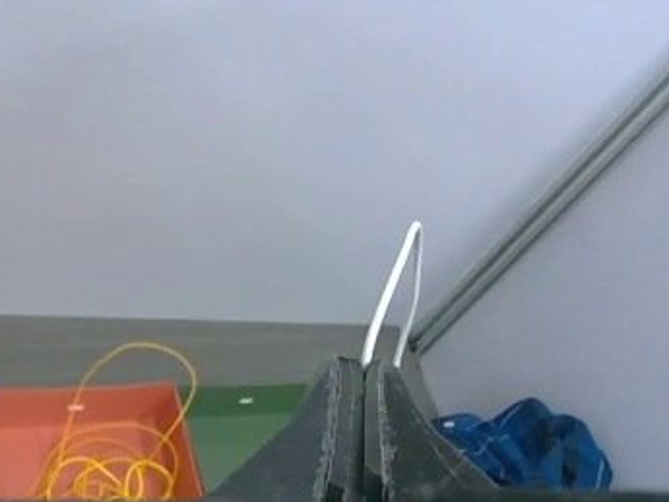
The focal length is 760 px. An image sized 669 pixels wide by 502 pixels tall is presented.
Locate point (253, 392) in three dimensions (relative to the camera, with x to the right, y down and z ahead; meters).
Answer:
(-0.088, 0.155, 0.836)

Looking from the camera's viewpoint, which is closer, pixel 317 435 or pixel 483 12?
pixel 317 435

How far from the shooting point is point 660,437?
83.2 cm

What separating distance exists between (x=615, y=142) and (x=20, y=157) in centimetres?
64.6

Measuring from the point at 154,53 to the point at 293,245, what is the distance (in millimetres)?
318

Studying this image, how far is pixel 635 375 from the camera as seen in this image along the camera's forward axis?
2.840 feet

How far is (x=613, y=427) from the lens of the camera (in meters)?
0.880

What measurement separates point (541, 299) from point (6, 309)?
2.086 feet

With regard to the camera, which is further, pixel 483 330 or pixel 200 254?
pixel 483 330

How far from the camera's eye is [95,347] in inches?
32.72

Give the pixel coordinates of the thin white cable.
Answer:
(396,272)

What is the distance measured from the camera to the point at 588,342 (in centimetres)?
92.1

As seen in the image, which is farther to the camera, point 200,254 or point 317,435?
point 200,254

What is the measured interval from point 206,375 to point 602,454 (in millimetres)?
469

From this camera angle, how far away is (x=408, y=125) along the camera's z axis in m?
0.787

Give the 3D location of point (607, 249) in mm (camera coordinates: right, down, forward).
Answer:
(333, -2, 909)

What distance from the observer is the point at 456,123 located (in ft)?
2.655

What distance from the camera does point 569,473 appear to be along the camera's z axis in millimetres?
830
